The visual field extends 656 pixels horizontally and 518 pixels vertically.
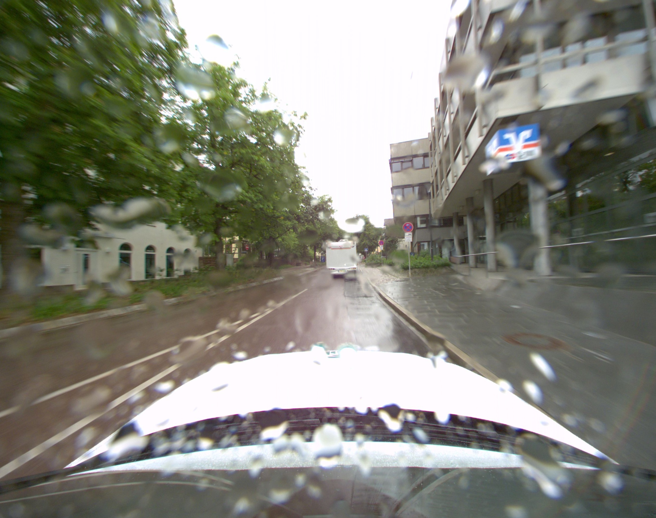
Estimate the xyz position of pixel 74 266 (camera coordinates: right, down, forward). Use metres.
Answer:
(-13.73, 0.48, 13.04)

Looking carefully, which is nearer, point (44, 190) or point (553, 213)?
point (44, 190)

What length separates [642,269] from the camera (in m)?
6.92

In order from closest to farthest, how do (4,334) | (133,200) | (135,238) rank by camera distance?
(4,334) < (133,200) < (135,238)

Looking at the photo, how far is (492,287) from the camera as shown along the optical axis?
26.0 ft

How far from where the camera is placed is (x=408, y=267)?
1563 centimetres

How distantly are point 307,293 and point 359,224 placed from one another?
5207 cm

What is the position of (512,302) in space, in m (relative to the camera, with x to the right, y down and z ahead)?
(4.63, 1.13, 6.31)

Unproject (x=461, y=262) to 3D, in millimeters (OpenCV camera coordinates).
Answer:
(11302, 416, 21521)

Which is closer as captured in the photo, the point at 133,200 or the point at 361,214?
the point at 133,200

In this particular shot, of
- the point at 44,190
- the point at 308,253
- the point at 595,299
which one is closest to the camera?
the point at 595,299

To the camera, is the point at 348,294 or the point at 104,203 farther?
the point at 348,294

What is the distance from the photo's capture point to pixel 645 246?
272 inches

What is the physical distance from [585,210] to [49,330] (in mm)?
16606

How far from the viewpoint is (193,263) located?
21520 mm

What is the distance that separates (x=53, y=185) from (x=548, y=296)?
13.0 meters

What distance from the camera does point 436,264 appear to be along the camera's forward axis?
562 inches

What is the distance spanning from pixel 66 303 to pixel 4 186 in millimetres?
3401

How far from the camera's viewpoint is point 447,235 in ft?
89.3

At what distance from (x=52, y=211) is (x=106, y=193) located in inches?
101

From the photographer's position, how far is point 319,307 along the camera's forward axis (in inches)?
282

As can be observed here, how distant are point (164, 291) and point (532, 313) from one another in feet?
38.1

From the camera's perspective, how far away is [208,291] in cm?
1104
